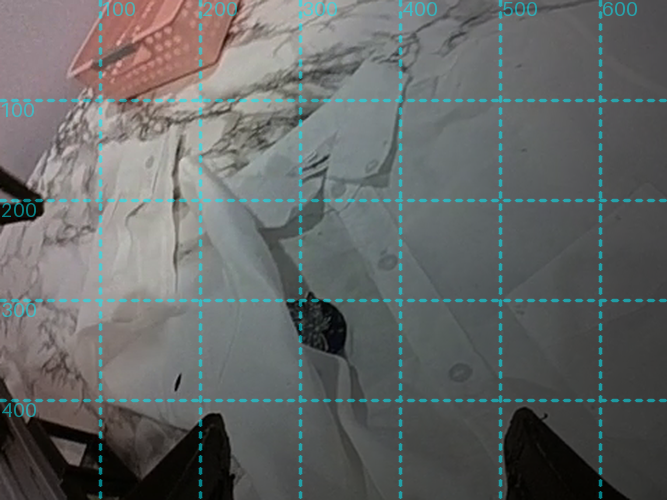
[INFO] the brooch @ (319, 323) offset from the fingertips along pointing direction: 6.3 in
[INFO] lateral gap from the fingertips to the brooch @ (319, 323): Left by 1.0 in
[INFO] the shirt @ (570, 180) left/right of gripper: Right
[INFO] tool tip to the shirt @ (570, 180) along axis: 7.1 in
